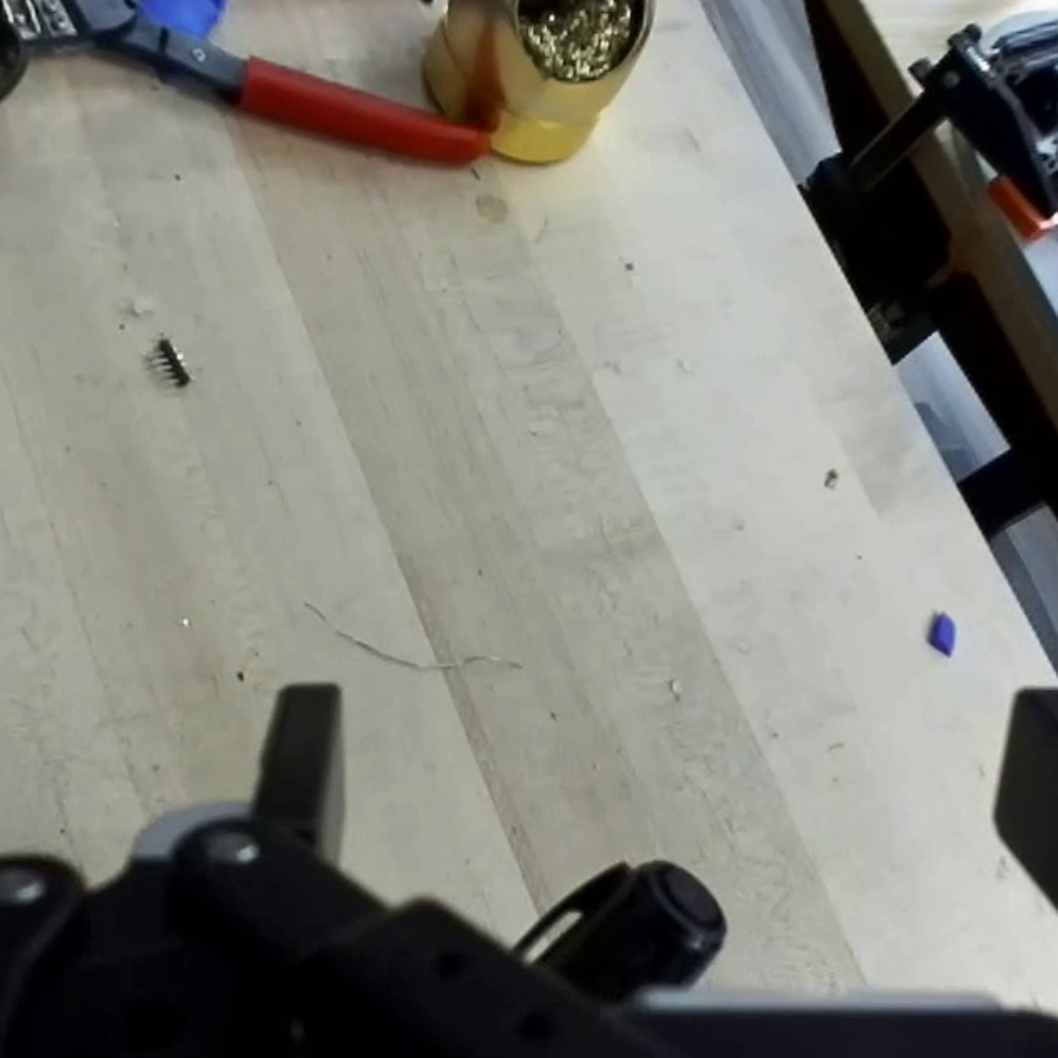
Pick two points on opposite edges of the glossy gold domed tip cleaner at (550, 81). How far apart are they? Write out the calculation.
Physical size ≈ 6.9 cm
Opposite edges: (427, 81), (624, 81)
Size in pixels = 624 - 427 = 197 px
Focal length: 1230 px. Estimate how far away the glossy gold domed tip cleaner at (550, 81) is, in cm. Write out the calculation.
Depth = focal length × physical size / size in pixels = 1230 × 6.9 / 197 = 43.1 cm
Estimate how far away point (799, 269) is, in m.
0.473
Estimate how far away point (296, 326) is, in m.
0.380
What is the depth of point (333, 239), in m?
0.398
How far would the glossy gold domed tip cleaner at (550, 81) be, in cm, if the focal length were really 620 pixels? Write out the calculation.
Depth = focal length × physical size / size in pixels = 620 × 6.9 / 197 = 21.7 cm
